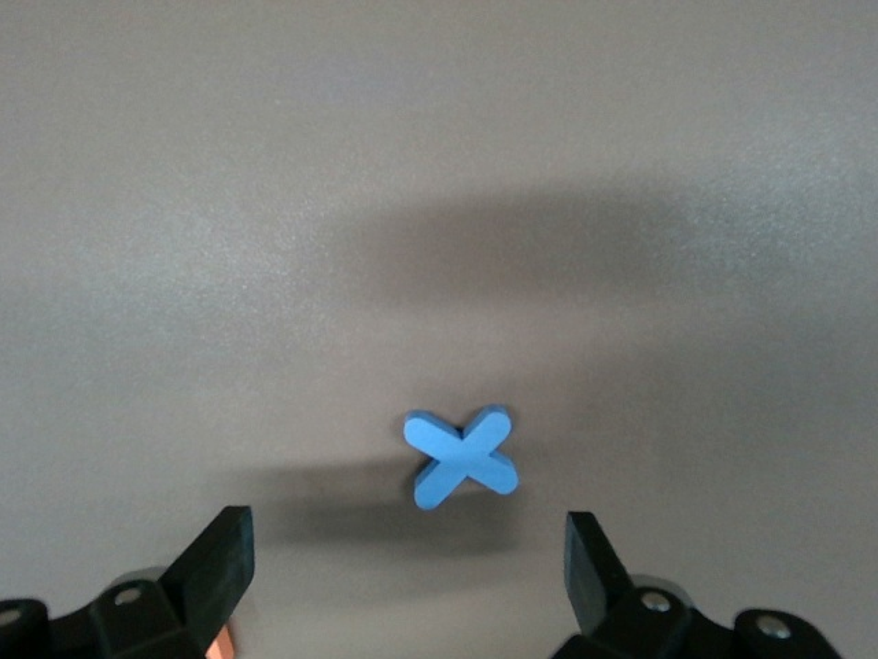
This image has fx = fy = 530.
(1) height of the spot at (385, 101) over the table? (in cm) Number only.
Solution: 0.0
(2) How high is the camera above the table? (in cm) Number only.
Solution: 16.1
